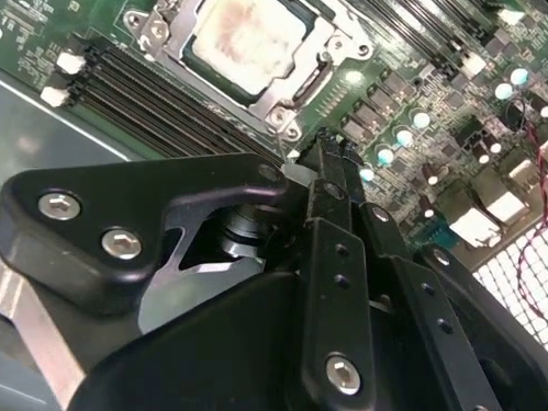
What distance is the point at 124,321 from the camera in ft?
0.23

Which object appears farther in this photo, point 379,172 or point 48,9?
point 379,172

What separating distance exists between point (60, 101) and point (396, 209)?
0.612 feet

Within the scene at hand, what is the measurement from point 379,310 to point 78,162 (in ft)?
0.58

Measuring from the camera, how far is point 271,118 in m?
0.22

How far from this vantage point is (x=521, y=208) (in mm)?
214

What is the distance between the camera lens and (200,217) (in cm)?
9.6

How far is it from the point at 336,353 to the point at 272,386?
1.0 cm

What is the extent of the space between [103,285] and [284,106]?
0.17m

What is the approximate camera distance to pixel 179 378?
60 millimetres

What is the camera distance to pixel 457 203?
0.753ft

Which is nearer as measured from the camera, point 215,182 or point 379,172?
point 215,182

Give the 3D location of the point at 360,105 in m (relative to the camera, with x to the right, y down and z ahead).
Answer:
(0.044, -0.050, 0.214)

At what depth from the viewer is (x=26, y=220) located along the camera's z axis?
6.7cm

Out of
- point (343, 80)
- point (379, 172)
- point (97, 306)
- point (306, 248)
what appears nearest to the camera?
point (97, 306)

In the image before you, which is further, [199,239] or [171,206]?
[199,239]

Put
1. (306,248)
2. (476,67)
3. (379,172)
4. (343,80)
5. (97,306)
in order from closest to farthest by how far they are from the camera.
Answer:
(97,306) → (306,248) → (476,67) → (343,80) → (379,172)

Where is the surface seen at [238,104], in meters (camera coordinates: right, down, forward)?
(-0.017, -0.051, 0.218)

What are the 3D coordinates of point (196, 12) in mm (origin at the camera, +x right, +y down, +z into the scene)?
(-35, -87, 193)

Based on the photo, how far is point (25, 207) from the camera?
6.9 centimetres

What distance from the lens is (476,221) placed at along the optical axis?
0.720 ft

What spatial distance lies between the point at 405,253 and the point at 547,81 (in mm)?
158
